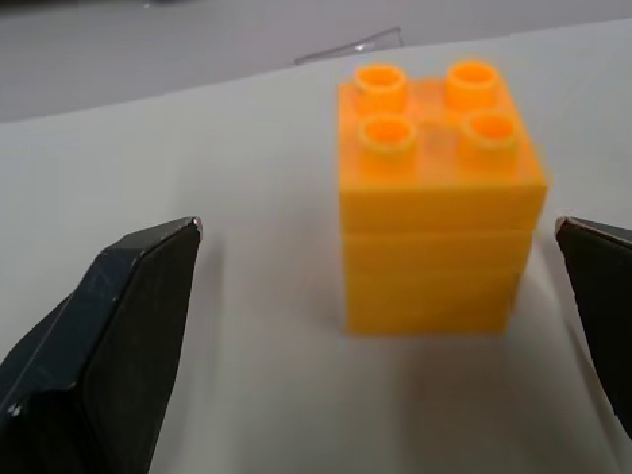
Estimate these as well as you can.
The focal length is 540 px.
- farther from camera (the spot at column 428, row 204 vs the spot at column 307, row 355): the spot at column 307, row 355
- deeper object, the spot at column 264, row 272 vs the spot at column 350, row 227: the spot at column 264, row 272
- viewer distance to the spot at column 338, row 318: 104 millimeters
